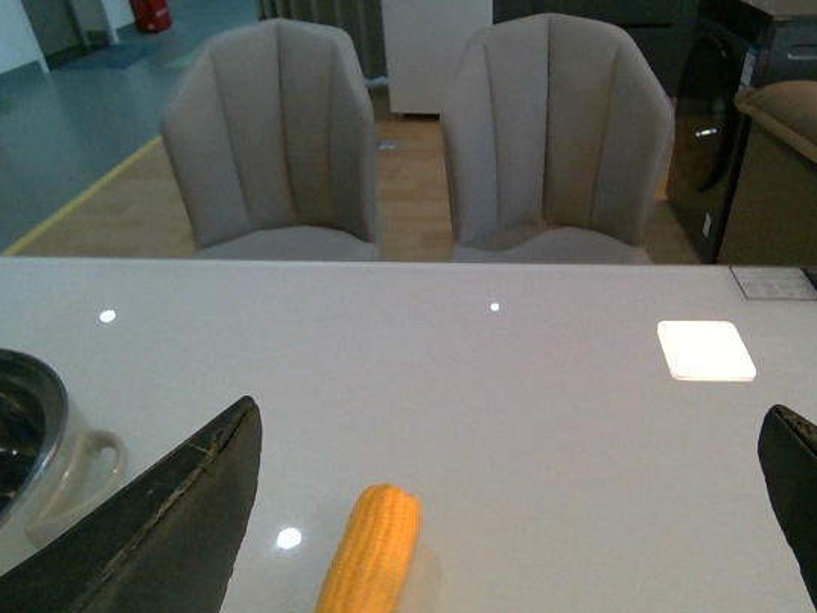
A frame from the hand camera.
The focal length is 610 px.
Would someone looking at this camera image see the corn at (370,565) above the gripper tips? no
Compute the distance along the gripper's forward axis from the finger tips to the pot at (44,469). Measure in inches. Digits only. 7.0
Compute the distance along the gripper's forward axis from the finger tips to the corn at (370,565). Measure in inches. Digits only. 6.7
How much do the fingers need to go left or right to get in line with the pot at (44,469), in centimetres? left: 25.5
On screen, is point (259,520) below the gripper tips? yes
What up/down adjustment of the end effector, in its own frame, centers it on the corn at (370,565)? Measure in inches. down: 10.9
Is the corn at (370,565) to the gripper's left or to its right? left
